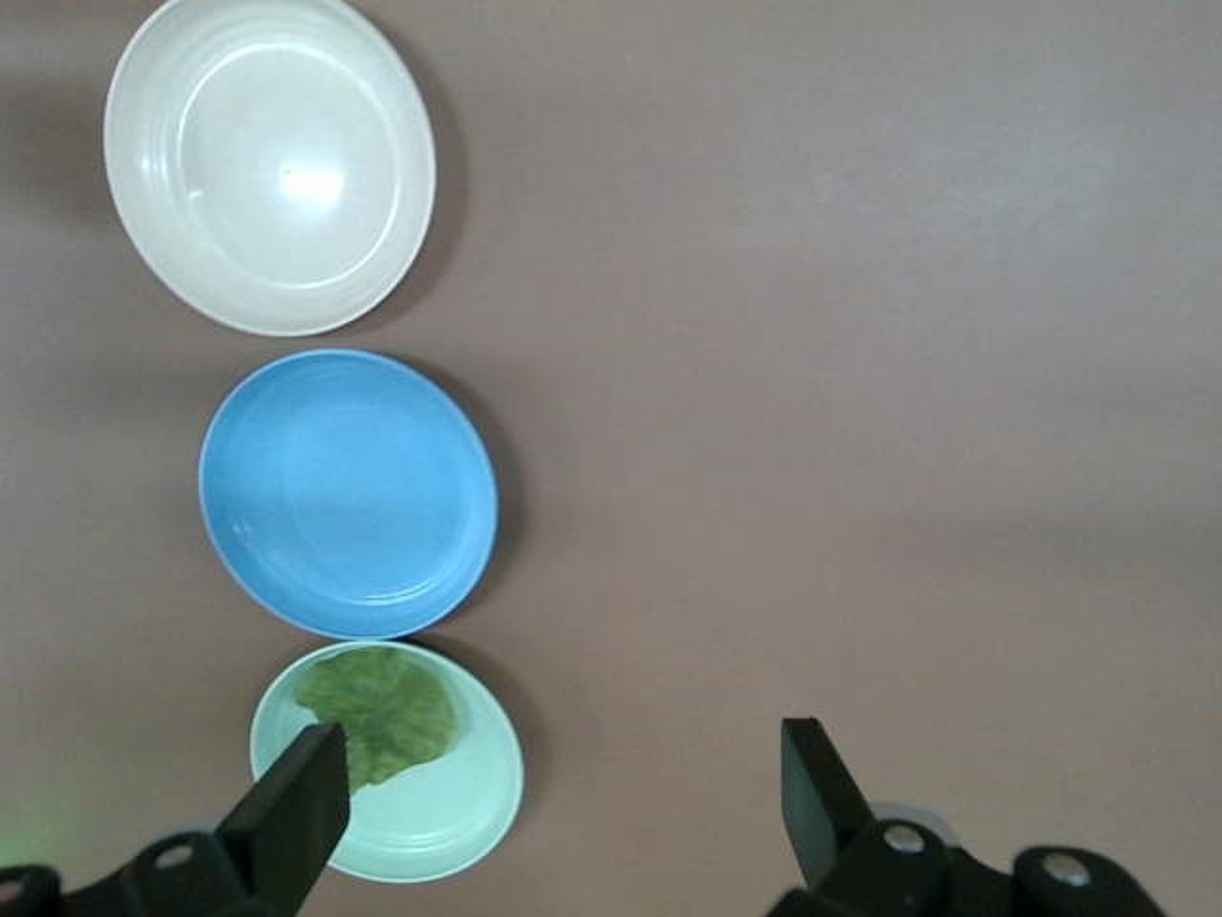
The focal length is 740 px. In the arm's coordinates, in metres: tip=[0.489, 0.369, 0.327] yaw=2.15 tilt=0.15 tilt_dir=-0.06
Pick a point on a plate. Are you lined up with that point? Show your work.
Plate: at (270, 134)
Where the gripper would land: (639, 433)
Offset right in the picture ~ -0.226 m
Offset up in the picture ~ 0.188 m
Picture right, in the arm's axes = (cos(yaw), sin(yaw)) = (cos(2.15), sin(2.15)) = (-0.547, 0.837)
Picture up, in the arm's axes = (-sin(yaw), cos(yaw)) = (-0.837, -0.547)
Move = offset right * picture right + offset up * picture up = -0.226 * (-0.547, 0.837) + 0.188 * (-0.837, -0.547) = (-0.034, -0.292) m
New position = tip + move = (0.489, 0.369) + (-0.034, -0.292) = (0.455, 0.077) m
Distance to move = sqrt((-0.034)**2 + (-0.292)**2) = 0.294 m
Lined up (within 0.02 m)? 0.294 >= 0.02, so no
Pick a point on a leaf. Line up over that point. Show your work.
Leaf: at (392, 707)
Where the gripper would land: (639, 433)
Offset right in the picture ~ -0.178 m
Offset up in the picture ~ -0.199 m
Picture right, in the arm's axes = (cos(yaw), sin(yaw)) = (cos(2.15), sin(2.15)) = (-0.547, 0.837)
Picture up, in the arm's axes = (-sin(yaw), cos(yaw)) = (-0.837, -0.547)
Move = offset right * picture right + offset up * picture up = -0.178 * (-0.547, 0.837) + (-0.199) * (-0.837, -0.547) = (0.264, -0.040) m
New position = tip + move = (0.489, 0.369) + (0.264, -0.040) = (0.753, 0.329) m
Distance to move = sqrt(0.264**2 + (-0.040)**2) = 0.267 m
Lined up before moving (within 0.02 m)? 0.267 >= 0.02, so no
